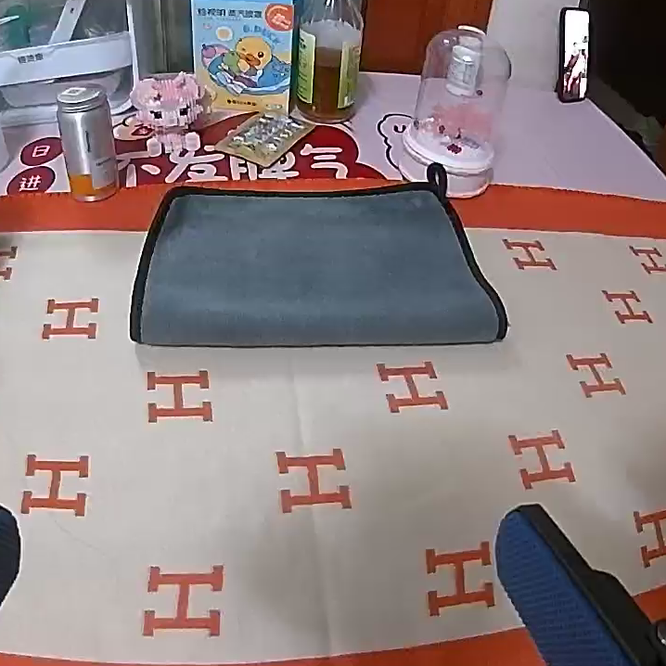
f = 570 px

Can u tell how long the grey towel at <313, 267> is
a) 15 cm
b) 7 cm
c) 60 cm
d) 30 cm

d)

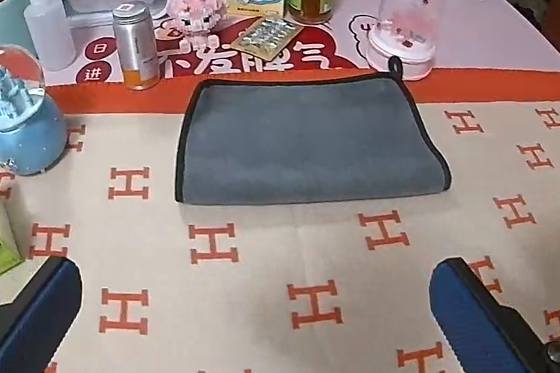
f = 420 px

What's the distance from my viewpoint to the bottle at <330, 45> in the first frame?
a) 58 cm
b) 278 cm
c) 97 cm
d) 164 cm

a)

